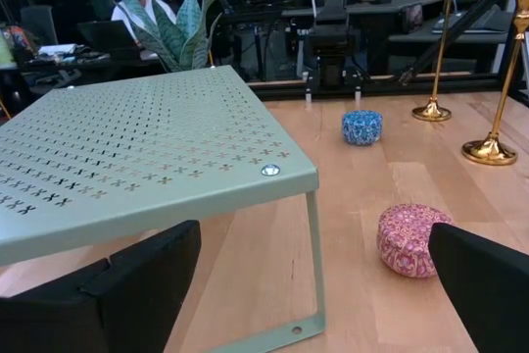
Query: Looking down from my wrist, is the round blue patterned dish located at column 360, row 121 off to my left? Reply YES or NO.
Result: NO
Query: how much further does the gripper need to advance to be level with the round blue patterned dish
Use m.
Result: 0.393 meters
